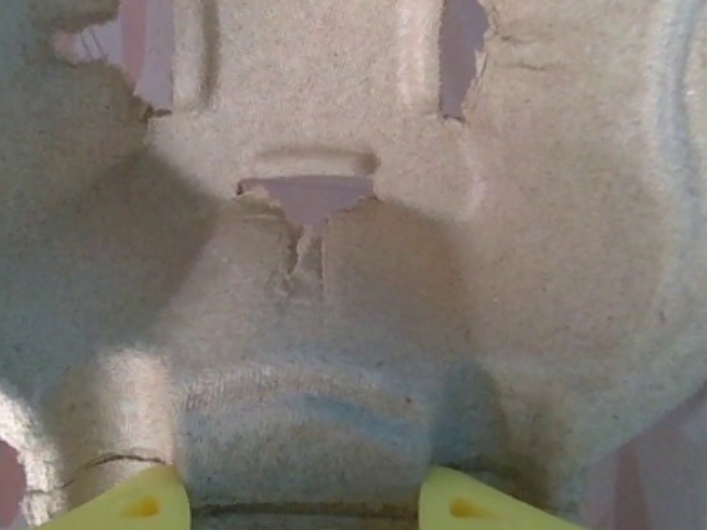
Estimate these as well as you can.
Distance from the surface at [148, 292] to the surface at [92, 59]? Report lengths in inches.
Answer:
1.3 inches
What depth does the camera see the surface at [148, 292] at? Report lengths in inches.
Answer:
3.8 inches
Please give distance of the surface at [403, 450] from the surface at [627, 28]. Report lengths in inches.
Answer:
2.1 inches
From this vantage point, how far off is the surface at [115, 507]? Report lengths in inches.
Answer:
3.1 inches
Tell me the distance from the camera to the surface at [183, 401]. Report lengths in inches.
Answer:
3.3 inches
So how far is the surface at [115, 507] from the surface at [183, 401]? Report lengths in inches.
Answer:
0.5 inches
